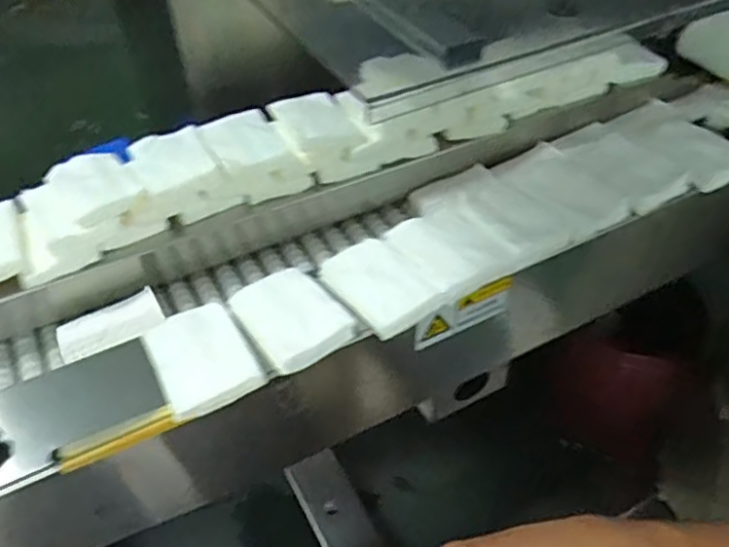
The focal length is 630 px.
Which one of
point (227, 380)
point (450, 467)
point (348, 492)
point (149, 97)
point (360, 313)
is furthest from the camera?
point (149, 97)

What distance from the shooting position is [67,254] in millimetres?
586

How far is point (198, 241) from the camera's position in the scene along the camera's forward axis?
72.9 centimetres

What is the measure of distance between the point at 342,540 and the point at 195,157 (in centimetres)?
83.2

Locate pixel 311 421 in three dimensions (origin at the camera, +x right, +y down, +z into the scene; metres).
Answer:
(-0.104, 0.292, 1.222)

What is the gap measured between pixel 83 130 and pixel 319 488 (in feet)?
5.330

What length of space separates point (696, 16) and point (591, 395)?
67.3cm

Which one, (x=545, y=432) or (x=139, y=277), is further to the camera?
(x=545, y=432)

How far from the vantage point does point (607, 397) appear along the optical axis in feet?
3.872

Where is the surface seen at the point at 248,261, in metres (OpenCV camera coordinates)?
(-0.131, -0.014, 0.702)

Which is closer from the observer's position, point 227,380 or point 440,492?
point 227,380

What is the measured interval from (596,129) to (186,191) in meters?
0.540

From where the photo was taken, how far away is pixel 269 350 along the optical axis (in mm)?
518

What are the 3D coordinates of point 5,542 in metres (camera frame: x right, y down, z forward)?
(-0.458, 0.344, 0.771)

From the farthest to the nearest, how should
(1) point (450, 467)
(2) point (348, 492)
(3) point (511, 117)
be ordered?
(1) point (450, 467)
(2) point (348, 492)
(3) point (511, 117)

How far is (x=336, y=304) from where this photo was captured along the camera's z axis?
546 mm

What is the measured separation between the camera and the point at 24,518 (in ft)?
2.578

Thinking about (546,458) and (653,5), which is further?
(546,458)

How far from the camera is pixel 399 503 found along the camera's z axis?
1376 mm

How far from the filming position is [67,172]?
0.624 m

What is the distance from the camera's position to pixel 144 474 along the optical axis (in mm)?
845

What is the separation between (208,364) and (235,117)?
0.316 metres

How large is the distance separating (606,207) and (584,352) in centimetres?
55.8
